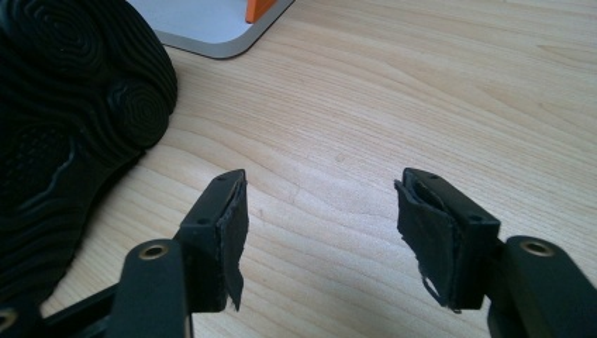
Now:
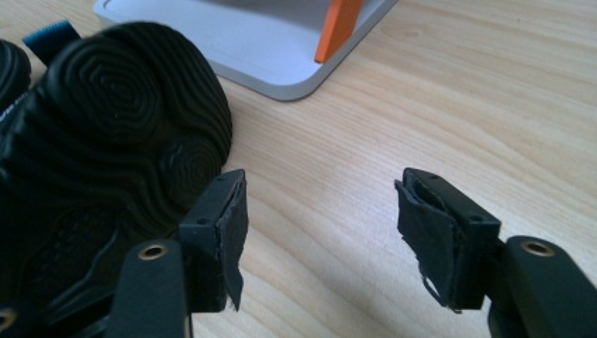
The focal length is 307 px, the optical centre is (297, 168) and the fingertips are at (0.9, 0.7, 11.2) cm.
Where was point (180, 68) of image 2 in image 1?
[118, 19]
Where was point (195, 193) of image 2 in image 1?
[141, 129]
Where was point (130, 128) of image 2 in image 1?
[76, 62]
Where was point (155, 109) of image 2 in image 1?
[98, 49]
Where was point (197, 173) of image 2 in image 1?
[144, 113]
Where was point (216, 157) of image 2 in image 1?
[162, 102]
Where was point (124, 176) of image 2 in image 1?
[75, 103]
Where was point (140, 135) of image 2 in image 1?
[86, 70]
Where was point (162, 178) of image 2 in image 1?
[111, 111]
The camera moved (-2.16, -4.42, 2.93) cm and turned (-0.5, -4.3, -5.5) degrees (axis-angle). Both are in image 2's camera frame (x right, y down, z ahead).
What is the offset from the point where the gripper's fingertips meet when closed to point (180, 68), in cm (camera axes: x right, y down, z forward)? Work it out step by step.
Match in image 1: (118, 19)
Lens distortion: small
Without the rotation = (118, 19) rotated by (0.5, 4.3, 5.5) degrees = (161, 7)
Disparity in y = 7 − 68 = -61 px
Pixels from centre = 7 − 168 = -161 px
Depth = (focal length × move down − pixels from centre × move ahead) / disparity = (307 × (-4.42) − (-161) × 2.93) / (-61) = (-1356.94 − (-471.73)) / (-61) = -885.21 / (-61) = 14.5 cm
Right of the camera = (x − centre x) × depth / focal length = (180 − 297) × 14.5 / 307 = -5.5 cm
Down from the camera = (y − centre y) × depth / focal length = (68 − 168) × 14.5 / 307 = -4.7 cm
Offset = (right, down, depth) − fingertips = (-5.5, -4.7, 14.5) − (0.9, 0.7, 11.2) = (-6.4, -5.4, 3.3) cm
If I closed now, would that point be between the fingertips? no
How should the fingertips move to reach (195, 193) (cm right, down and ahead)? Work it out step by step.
Match in image 1: (141, 129)
Lens distortion: small
Without the rotation = (141, 129) rotated by (0.5, 4.3, 5.5) degrees = (173, 114)
Disparity in y = 114 − 193 = -79 px
Pixels from centre = 114 − 168 = -54 px
Depth = (focal length × move down − pixels from centre × move ahead) / disparity = (307 × (-4.42) − (-54) × 2.93) / (-79) = (-1356.94 − (-158.22)) / (-79) = -1198.72 / (-79) = 15.2 cm
Right of the camera = (x − centre x) × depth / focal length = (195 − 297) × 15.2 / 307 = -5.1 cm
Down from the camera = (y − centre y) × depth / focal length = (193 − 168) × 15.2 / 307 = 1.2 cm
Offset = (right, down, depth) − fingertips = (-5.1, 1.2, 15.2) − (0.9, 0.7, 11.2) = (-6.0, 0.5, 4.0) cm
If I closed now, would that point be between the fingertips? no
